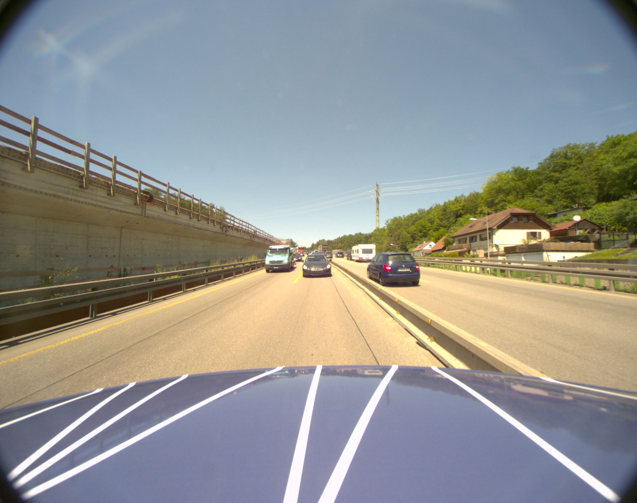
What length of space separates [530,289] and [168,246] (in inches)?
763

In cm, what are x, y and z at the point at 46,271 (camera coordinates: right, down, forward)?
(-996, 64, 815)

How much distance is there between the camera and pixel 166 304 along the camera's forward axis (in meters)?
8.00

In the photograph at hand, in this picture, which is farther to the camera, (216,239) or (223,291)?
(216,239)

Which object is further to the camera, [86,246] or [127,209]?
[127,209]

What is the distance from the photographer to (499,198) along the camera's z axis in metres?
79.3

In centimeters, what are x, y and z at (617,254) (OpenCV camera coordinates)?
(3282, 8, 2463)

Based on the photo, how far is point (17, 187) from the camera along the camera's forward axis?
6572 mm

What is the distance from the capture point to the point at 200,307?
727cm

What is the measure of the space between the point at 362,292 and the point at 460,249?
46046 millimetres

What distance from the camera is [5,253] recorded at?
7.06m

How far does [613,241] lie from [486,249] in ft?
48.1

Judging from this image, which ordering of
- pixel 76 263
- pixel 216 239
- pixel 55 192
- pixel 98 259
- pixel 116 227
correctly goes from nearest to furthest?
pixel 55 192 → pixel 76 263 → pixel 98 259 → pixel 116 227 → pixel 216 239

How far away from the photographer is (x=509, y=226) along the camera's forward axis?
37.8 metres

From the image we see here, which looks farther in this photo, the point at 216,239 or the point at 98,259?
the point at 216,239

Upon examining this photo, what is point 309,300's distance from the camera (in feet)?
25.8

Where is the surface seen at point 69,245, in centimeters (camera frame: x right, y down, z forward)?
(-997, -34, 892)

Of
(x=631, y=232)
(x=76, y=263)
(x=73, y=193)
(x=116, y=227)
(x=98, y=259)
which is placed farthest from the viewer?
(x=631, y=232)

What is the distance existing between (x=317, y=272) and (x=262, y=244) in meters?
28.1

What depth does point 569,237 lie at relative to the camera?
98.7 feet

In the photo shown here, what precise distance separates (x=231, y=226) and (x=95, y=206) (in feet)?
47.5

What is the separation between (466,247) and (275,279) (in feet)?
142

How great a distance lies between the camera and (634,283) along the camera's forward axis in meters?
6.77
